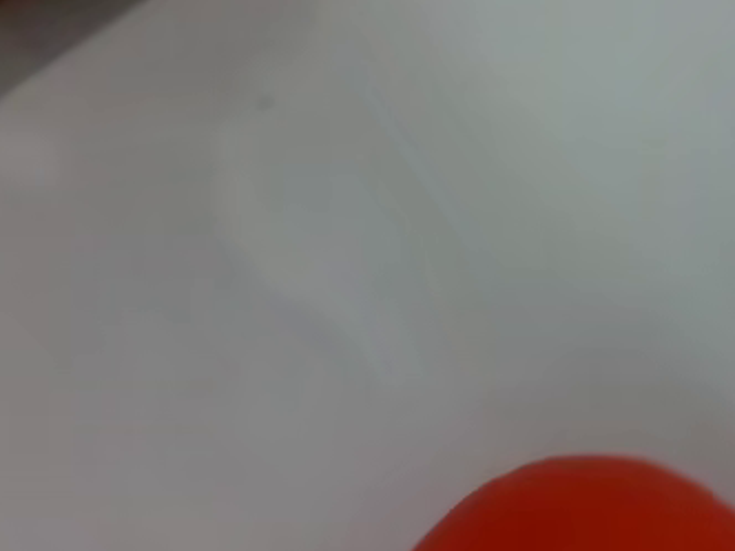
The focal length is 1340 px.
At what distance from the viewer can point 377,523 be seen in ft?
0.929

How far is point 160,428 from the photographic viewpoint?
0.957 feet

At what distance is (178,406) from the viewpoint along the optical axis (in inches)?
11.54

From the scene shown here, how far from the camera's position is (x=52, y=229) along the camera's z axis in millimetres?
306

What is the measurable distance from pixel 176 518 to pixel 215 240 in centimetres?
6.1

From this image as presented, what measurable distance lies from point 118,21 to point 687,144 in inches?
5.37

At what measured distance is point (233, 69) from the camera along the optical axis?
0.315 m

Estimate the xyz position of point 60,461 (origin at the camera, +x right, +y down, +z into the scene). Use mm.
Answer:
(-64, 39, 291)

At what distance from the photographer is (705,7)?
0.314 m

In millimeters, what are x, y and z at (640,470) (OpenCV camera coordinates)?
(54, 39, 264)

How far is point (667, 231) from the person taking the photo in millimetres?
298

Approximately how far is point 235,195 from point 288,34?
4.2cm

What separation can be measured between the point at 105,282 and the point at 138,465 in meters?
0.042

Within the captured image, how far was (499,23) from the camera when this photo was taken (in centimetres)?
31.5

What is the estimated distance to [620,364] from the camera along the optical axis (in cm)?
29.0

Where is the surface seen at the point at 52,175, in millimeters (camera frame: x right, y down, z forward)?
(-71, -23, 310)
